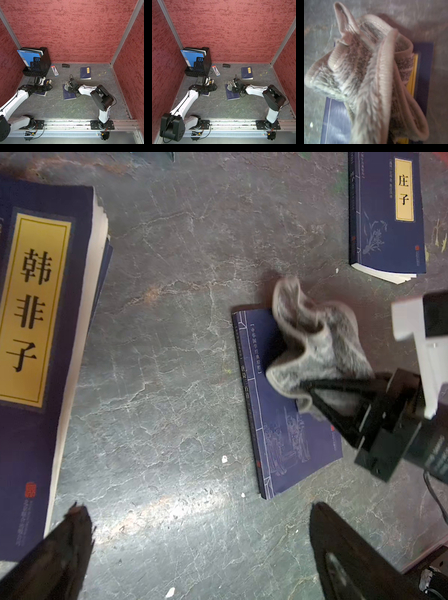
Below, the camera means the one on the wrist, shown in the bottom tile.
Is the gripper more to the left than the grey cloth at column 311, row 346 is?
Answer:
Yes.
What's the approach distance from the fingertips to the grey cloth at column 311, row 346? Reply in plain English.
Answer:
Along the gripper's pointing direction, the grey cloth at column 311, row 346 lies ahead of the fingertips by 6.6 in.
